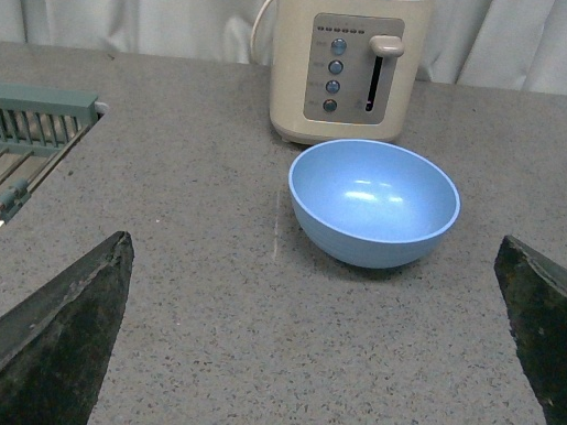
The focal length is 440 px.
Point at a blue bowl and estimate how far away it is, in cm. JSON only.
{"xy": [373, 204], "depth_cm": 41.3}
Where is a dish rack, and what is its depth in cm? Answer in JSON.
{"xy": [7, 133], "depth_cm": 61.2}
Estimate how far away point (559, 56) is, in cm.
65.5
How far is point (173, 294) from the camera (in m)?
0.322
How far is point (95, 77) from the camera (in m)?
0.654
